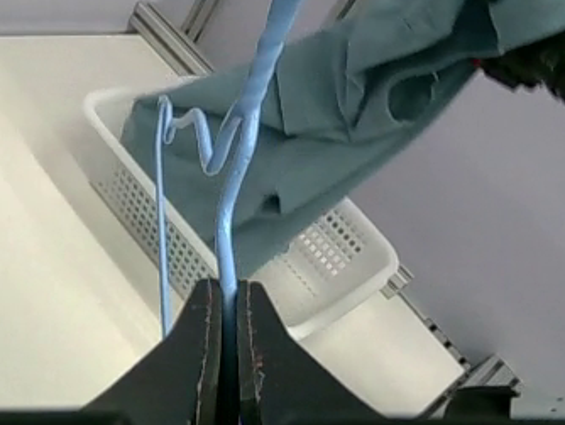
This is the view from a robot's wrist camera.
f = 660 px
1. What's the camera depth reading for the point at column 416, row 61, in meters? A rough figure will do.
0.51 meters
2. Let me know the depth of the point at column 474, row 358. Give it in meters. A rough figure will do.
0.98 meters
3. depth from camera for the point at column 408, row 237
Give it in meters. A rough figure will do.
0.99 meters
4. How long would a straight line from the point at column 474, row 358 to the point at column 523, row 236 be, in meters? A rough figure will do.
0.20 meters
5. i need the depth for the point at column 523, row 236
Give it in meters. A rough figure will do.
0.89 meters
